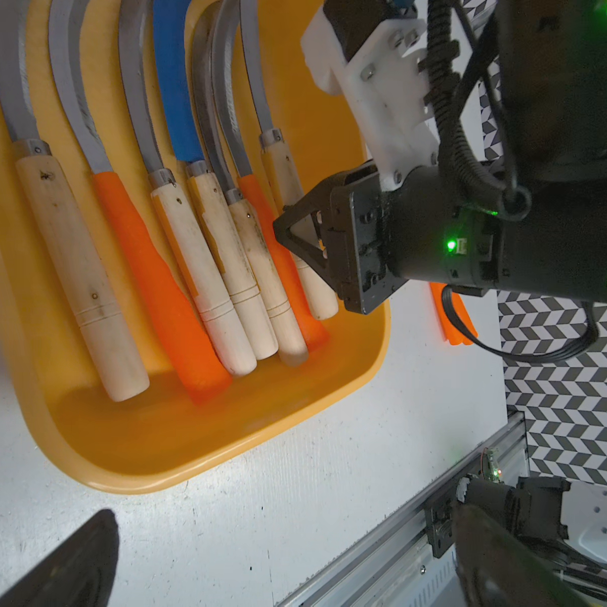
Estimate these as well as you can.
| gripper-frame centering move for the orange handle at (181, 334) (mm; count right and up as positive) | (-51, -21) |
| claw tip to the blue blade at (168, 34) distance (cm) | 27.2 |
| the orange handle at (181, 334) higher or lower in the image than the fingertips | higher |
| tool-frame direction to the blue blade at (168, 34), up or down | up |
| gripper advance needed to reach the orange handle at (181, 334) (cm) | 13.0 |
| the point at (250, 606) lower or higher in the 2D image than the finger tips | lower |
